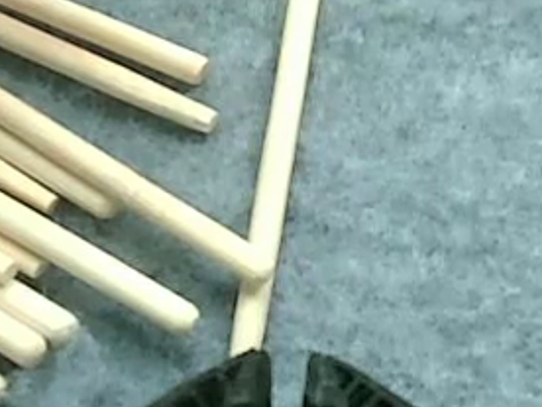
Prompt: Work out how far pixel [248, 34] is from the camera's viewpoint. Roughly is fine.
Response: ~17 cm.

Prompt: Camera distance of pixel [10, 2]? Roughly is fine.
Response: ~17 cm.

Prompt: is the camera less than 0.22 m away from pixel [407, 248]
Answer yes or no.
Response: Yes.

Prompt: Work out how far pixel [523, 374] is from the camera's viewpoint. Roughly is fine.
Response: ~15 cm.

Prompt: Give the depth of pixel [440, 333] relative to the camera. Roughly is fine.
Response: ~15 cm.

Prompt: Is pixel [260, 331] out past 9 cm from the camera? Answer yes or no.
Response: Yes.

